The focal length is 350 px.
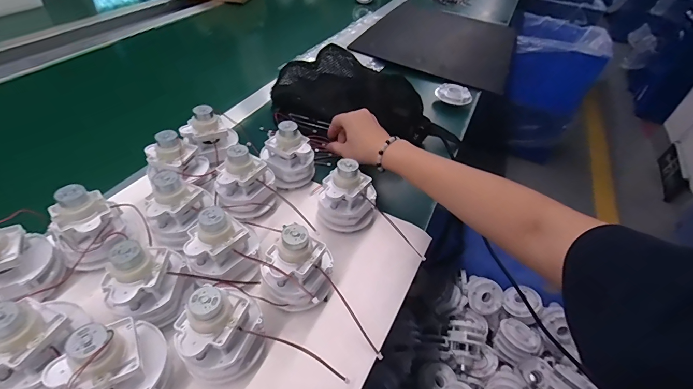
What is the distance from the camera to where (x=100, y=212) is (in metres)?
0.343

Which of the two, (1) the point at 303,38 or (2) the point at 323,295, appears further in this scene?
(1) the point at 303,38

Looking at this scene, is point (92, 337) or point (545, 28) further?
point (545, 28)

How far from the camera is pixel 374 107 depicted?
20.52 inches

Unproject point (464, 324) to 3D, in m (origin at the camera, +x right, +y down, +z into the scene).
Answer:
(0.222, 0.246, 0.651)

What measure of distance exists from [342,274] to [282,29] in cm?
217.6

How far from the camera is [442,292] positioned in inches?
26.99

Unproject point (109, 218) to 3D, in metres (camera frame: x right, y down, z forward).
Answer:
(-0.236, 0.024, 0.343)

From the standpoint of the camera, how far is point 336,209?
40.4 cm

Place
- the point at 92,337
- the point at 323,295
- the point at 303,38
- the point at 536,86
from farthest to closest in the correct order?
the point at 303,38 → the point at 536,86 → the point at 323,295 → the point at 92,337

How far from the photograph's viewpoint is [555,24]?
169.1 cm

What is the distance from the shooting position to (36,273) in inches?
12.53

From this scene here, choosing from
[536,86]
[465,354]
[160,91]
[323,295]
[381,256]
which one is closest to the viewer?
[323,295]

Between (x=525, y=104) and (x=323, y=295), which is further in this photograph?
(x=525, y=104)

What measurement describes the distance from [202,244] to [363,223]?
184 mm

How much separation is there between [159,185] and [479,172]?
1.084 ft

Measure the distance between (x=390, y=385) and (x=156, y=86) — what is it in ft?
4.321

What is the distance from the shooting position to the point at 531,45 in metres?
1.497

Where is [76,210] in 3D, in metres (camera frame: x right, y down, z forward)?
(-0.256, 0.015, 0.327)

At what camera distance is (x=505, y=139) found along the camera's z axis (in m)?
1.832

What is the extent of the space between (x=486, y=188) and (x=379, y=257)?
14.2 centimetres

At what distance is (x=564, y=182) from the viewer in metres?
1.853

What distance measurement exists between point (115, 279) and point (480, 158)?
70.40 inches
